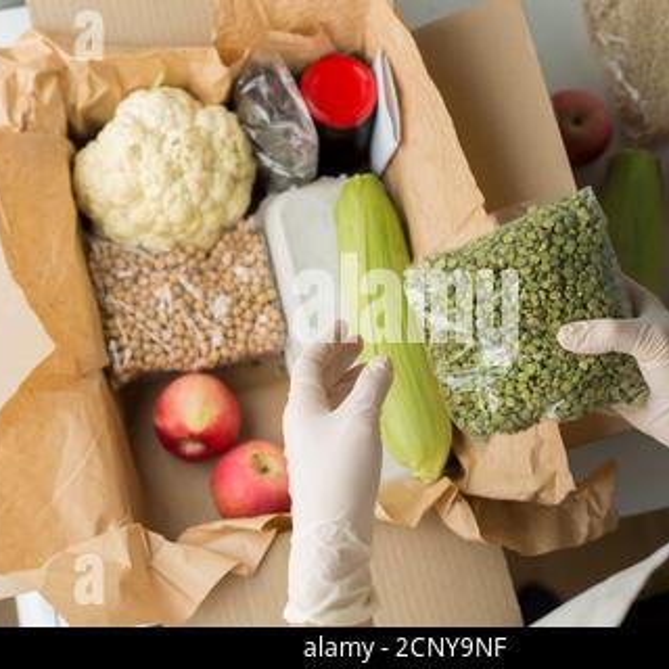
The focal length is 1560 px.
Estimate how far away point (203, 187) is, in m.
1.231
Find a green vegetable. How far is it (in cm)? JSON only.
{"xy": [364, 312], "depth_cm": 122.2}
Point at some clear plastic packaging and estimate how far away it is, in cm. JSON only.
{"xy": [525, 320], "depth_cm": 105.1}
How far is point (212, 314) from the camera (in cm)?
125.8
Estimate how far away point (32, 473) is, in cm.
116.4
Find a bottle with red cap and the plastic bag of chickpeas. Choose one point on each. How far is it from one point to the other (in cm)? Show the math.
Bottle with red cap: at (341, 111), depth ≈ 125.6 cm
Plastic bag of chickpeas: at (187, 304), depth ≈ 125.7 cm
Offset across the image ≈ 19.8 cm
Depth offset = 125.7 - 125.6 = 0.1 cm
Total distance = √(offset across the image² + depth offset²) = √(19.8² + 0.1²) = 19.8 cm
